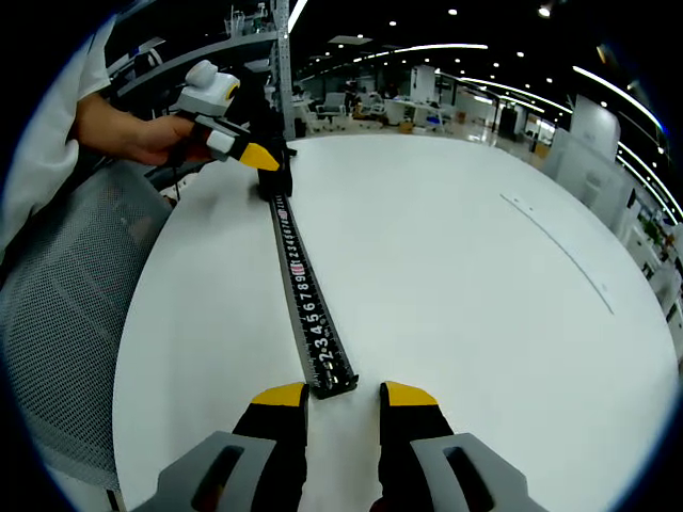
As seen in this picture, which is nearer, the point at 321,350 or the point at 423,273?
the point at 321,350

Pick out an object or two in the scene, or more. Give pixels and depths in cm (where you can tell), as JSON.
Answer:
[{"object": "blade", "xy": [304, 300], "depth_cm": 16.0}, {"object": "case", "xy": [274, 177], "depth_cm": 26.8}, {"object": "thin flat strip", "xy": [559, 245]}]

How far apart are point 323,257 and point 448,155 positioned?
1.488ft

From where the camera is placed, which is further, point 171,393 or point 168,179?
point 168,179

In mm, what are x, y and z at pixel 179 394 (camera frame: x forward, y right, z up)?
(111, -118, -88)

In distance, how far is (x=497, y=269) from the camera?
19.4cm

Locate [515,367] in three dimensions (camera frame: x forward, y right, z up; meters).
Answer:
(0.124, 0.130, -0.074)

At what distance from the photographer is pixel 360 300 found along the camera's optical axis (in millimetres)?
172

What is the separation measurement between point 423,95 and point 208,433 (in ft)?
19.99

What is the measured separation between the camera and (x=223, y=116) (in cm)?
24.0

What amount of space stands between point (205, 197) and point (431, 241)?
34.9 cm

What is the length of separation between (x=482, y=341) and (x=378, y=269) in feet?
0.35

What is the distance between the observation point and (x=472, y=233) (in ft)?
0.77

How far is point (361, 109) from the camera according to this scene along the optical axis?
405.8 cm

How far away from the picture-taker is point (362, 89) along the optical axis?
414.1 cm

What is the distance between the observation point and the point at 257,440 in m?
0.05

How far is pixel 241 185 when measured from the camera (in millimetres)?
332

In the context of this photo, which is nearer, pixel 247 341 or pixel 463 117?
pixel 247 341
